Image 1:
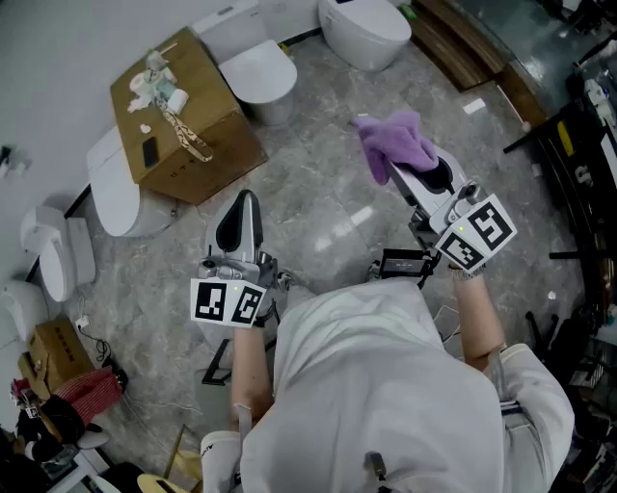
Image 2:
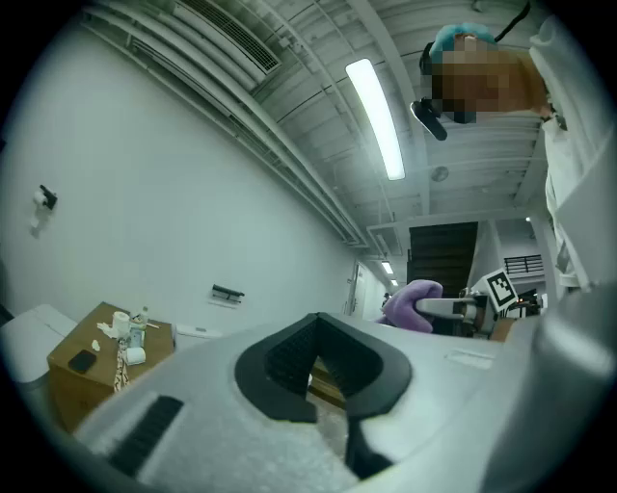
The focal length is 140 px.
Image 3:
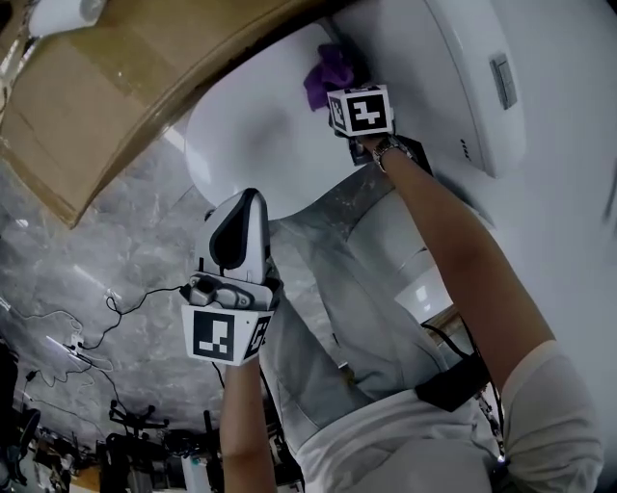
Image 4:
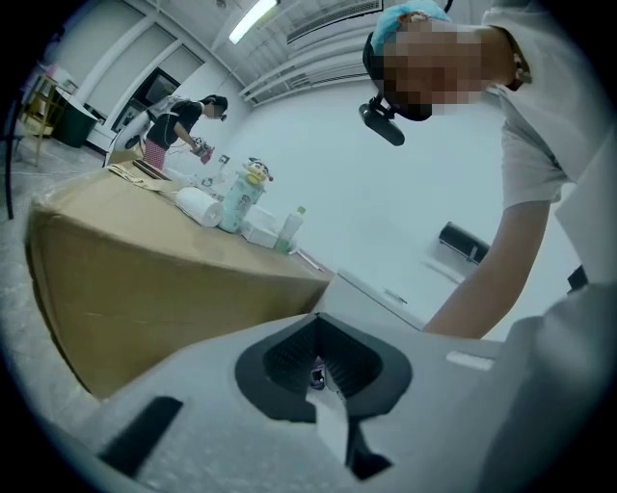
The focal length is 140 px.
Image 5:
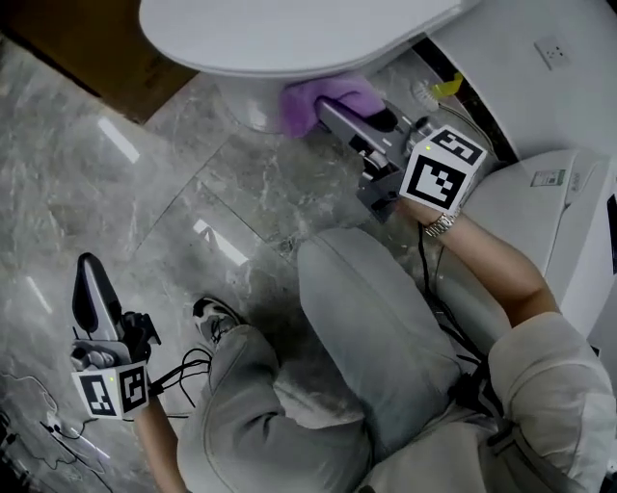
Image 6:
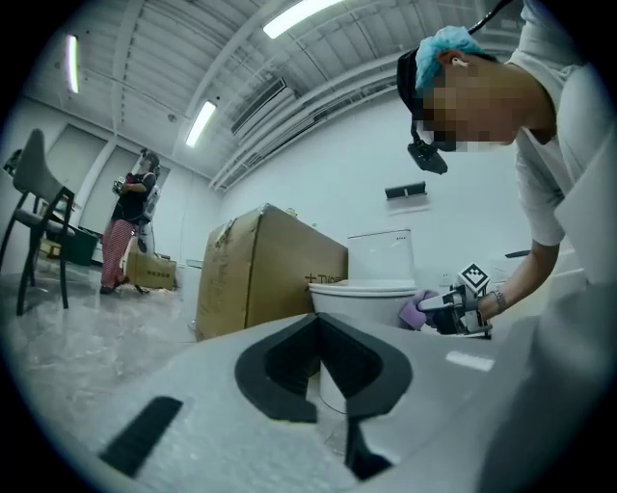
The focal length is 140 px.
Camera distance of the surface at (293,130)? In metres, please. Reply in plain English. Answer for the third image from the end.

It's about 1.35 m away.

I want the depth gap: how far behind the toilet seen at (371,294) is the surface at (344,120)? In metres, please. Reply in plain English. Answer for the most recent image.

By about 1.32 m.

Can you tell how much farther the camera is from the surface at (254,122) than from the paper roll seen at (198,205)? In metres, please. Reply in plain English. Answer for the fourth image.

Just about 1.92 m.

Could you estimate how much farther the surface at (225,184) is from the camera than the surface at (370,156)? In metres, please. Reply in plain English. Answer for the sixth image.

2.34 m farther.

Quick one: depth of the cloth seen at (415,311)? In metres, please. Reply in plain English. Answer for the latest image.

About 0.28 m.

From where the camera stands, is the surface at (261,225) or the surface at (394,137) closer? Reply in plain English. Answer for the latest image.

That's the surface at (261,225).

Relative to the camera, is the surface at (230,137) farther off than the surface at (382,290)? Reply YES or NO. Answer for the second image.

NO

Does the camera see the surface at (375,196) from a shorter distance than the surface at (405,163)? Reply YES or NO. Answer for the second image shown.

NO

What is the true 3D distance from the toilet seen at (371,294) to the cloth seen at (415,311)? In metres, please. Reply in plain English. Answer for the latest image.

Close to 0.11 m.

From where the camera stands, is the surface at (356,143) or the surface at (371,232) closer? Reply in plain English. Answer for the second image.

Looks like the surface at (356,143).

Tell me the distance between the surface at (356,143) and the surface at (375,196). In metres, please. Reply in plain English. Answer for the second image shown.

Looks like 0.97 m.

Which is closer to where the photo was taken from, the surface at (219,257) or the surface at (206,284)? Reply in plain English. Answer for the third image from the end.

That would be the surface at (206,284).

